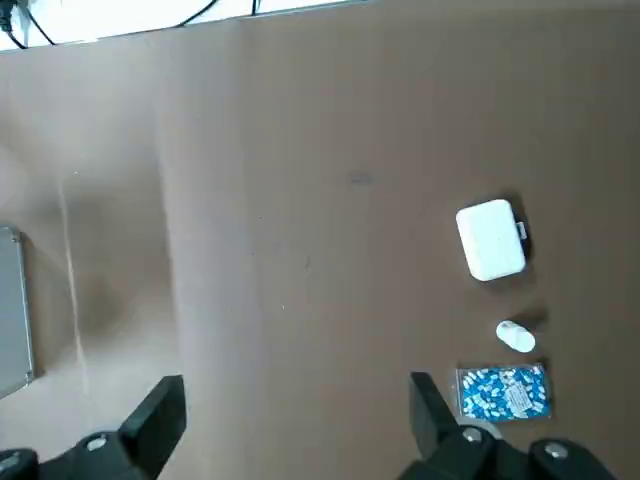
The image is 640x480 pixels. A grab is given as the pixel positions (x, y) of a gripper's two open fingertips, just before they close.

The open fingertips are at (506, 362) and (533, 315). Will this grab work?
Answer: Yes

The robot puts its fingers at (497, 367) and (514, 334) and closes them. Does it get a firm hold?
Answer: No

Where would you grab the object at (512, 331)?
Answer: [[504, 351], [524, 320]]

